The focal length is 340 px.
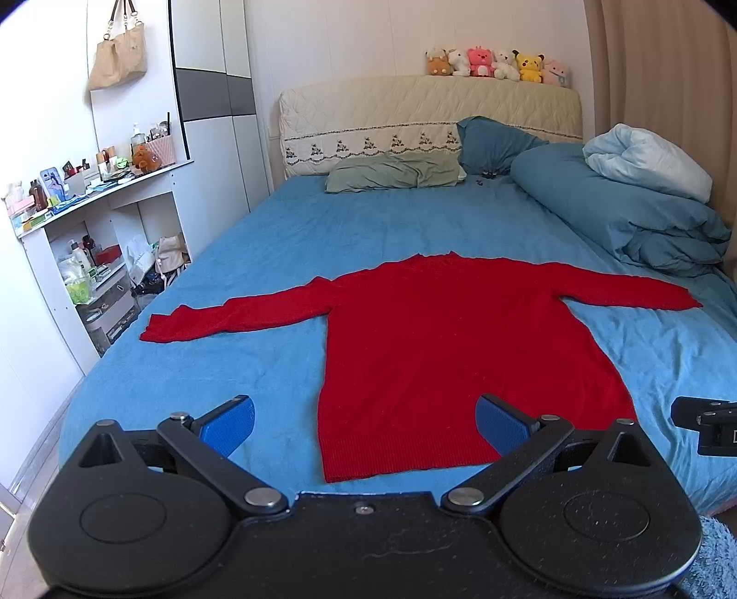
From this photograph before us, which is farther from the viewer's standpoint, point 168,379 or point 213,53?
point 213,53

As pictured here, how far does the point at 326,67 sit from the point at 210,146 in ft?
2.938

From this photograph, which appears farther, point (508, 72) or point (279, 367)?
point (508, 72)

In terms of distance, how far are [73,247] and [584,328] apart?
5.779 feet

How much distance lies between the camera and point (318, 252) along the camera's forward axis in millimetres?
894

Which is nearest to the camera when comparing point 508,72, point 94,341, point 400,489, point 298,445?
point 400,489

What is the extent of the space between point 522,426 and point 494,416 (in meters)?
0.022

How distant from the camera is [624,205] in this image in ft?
2.129

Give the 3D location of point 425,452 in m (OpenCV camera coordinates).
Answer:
(0.070, 0.149, 0.361)

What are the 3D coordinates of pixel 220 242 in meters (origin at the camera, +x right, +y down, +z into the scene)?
(-0.474, -0.259, 1.047)

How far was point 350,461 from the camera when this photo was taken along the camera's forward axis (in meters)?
0.360

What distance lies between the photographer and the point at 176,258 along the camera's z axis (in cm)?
119.9

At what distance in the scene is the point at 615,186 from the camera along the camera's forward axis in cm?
67.9

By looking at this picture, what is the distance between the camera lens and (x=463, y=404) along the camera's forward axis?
16.32 inches

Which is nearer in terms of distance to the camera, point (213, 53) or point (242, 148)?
point (213, 53)

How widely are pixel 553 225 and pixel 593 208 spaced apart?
0.175 metres

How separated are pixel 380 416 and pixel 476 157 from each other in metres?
1.549

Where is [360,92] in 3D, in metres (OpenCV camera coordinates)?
(-0.015, -1.267, 1.605)

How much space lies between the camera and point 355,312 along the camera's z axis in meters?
0.624

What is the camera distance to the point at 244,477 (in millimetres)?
67

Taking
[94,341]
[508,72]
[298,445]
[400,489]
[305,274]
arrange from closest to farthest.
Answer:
[400,489], [298,445], [305,274], [94,341], [508,72]

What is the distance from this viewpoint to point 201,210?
1.296m

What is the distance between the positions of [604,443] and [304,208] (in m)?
1.376
